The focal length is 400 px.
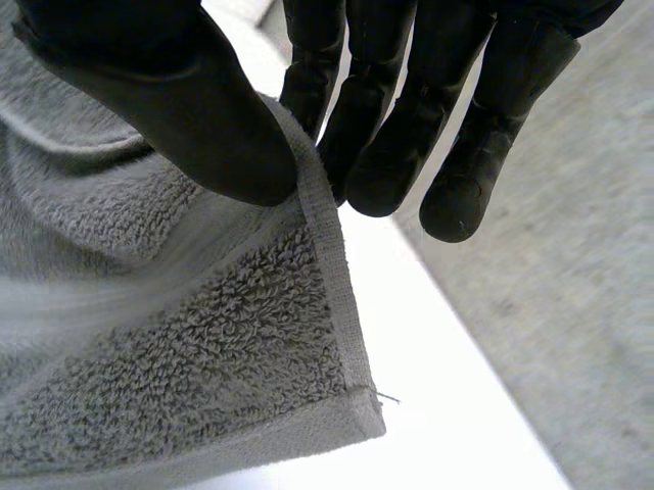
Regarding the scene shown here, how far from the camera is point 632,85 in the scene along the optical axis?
0.484m

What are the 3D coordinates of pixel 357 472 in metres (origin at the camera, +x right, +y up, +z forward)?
(0.033, -0.223, 0.386)

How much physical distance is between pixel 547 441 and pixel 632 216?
12.88 inches

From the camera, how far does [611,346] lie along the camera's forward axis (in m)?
0.508

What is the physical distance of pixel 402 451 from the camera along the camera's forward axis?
42.7cm

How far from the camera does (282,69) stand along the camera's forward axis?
83.3cm

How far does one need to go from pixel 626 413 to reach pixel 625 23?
0.481m

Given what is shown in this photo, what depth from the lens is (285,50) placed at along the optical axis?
0.873 meters

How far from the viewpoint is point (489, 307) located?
608 millimetres

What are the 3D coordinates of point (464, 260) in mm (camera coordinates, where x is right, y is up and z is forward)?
(222, -30, 632)

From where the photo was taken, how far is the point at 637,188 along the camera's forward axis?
485 mm

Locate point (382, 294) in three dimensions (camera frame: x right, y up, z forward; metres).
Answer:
(0.084, -0.075, 0.569)

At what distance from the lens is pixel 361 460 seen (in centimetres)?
39.8

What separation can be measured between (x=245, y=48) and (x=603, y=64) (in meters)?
0.599

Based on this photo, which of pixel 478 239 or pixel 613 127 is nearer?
pixel 613 127

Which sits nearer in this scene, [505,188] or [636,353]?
[636,353]

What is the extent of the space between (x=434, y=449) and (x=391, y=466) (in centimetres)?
7.1

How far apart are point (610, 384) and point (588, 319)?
85mm

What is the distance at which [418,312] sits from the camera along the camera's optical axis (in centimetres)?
59.1

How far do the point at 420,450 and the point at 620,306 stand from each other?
0.311 m
